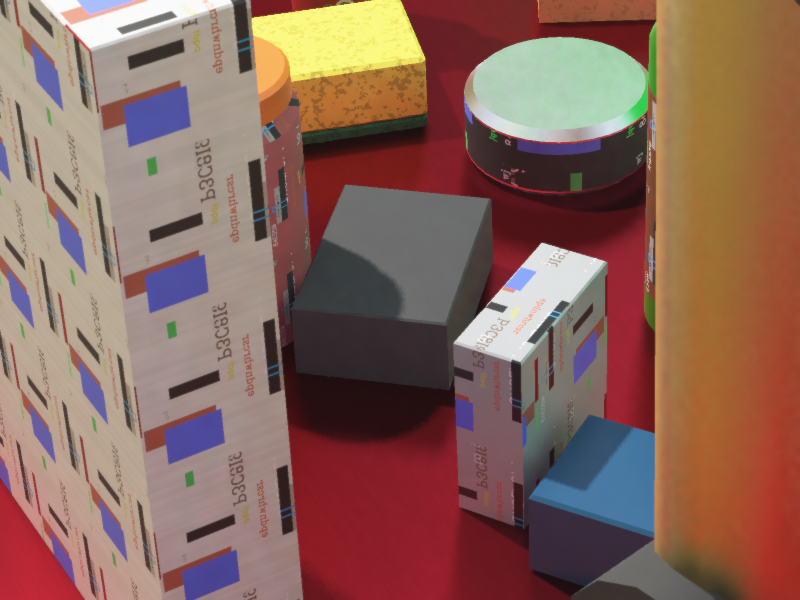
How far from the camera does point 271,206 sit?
1.01 meters

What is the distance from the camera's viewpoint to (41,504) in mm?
953

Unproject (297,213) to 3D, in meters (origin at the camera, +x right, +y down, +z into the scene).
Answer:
(-0.041, -0.034, 1.024)

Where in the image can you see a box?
(529, 379)

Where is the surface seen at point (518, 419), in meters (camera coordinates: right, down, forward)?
(0.043, 0.043, 0.932)

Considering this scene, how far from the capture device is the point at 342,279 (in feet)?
3.40

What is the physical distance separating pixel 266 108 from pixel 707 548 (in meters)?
0.32

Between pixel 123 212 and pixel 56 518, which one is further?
pixel 56 518

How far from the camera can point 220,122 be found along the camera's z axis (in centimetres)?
75.7

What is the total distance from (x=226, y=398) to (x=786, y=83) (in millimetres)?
249

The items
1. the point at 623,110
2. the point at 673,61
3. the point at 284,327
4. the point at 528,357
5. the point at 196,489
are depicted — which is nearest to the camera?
the point at 673,61

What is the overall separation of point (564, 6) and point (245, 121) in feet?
1.68

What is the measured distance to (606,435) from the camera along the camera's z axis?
94.9 cm

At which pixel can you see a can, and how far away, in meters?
(557, 116), 1.125 meters

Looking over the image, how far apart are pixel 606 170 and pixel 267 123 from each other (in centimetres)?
19.9

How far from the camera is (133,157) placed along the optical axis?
2.451 feet

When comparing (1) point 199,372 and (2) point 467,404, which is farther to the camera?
(2) point 467,404

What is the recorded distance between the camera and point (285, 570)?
869 millimetres

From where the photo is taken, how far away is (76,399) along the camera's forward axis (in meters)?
0.86
